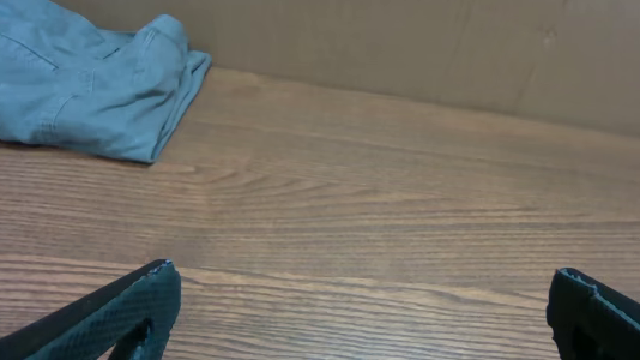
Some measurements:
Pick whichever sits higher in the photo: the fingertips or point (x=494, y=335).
The fingertips
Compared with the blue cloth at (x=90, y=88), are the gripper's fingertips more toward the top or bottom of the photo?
Bottom
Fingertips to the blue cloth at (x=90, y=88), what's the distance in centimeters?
About 40.0 centimetres
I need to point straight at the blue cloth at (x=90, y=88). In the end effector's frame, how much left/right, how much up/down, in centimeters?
Left 27.0 centimetres / down 4.4 centimetres
